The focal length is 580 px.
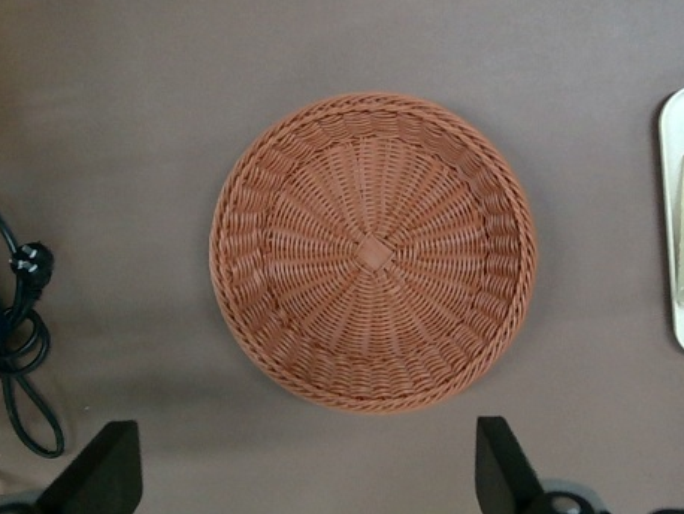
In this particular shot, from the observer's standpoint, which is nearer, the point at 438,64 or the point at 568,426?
the point at 438,64

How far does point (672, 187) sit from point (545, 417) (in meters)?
0.26

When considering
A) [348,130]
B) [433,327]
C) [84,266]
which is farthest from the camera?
[84,266]

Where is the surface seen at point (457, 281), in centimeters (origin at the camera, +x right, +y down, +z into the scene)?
(11.2, 2.4, 55.5)

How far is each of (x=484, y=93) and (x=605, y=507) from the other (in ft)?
1.47

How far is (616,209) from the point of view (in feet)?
1.77

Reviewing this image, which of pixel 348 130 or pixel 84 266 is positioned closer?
pixel 348 130

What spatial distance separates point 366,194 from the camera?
55.0 cm

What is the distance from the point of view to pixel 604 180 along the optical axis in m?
0.54

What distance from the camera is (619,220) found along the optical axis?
54.3cm

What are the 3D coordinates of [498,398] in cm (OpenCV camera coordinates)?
(16.0, 14.4, 58.9)

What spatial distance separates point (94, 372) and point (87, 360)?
0.01 meters

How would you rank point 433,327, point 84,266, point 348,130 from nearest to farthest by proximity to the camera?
point 348,130, point 433,327, point 84,266

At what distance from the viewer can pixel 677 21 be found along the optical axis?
0.50 meters

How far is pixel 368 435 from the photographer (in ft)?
2.01

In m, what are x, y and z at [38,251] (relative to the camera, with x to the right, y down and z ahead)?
(-0.302, -0.006, 0.596)

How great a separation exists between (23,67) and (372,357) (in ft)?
1.45

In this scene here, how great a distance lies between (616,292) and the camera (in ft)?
1.83

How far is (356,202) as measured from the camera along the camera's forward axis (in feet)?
1.81

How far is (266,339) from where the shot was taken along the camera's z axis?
0.56 meters

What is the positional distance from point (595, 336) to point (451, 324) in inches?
5.81

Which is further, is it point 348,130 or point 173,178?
point 173,178

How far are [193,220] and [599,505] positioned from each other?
20.25 inches
